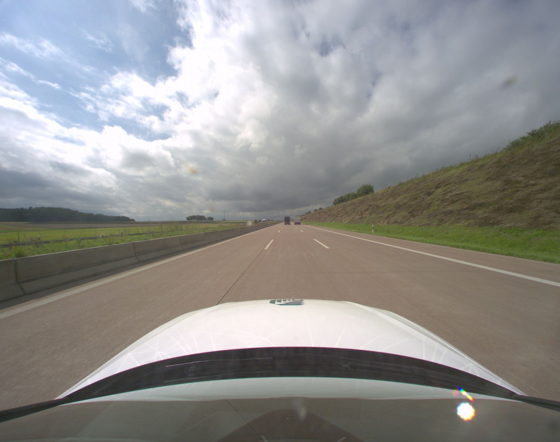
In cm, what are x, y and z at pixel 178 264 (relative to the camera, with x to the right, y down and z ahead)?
(-384, 162, 766)

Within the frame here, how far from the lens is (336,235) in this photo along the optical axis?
68.7 ft

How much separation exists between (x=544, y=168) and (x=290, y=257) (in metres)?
22.2

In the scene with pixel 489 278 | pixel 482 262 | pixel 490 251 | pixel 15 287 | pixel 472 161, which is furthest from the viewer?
pixel 472 161

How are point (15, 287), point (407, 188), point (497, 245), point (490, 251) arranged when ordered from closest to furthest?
1. point (15, 287)
2. point (490, 251)
3. point (497, 245)
4. point (407, 188)

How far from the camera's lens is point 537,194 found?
14443mm

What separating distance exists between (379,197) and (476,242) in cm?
4041

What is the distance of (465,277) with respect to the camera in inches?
212

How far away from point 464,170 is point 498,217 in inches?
695

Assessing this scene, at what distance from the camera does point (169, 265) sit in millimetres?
7569

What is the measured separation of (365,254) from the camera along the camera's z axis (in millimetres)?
9134

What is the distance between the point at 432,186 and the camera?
103 feet

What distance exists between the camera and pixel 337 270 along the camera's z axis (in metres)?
6.42

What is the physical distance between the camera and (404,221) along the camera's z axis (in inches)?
1027

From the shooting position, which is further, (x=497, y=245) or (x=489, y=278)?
(x=497, y=245)

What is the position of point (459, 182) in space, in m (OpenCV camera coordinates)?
(21.81, -4.63, 25.98)

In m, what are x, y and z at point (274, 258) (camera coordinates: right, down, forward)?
(-0.40, 1.57, 8.65)

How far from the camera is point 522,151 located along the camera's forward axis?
21.8m

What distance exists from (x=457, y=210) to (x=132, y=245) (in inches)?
997

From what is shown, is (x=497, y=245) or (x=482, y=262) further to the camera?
(x=497, y=245)

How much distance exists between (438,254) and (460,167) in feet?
101

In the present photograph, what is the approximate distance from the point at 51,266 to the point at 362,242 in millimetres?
14609

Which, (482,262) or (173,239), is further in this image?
(173,239)
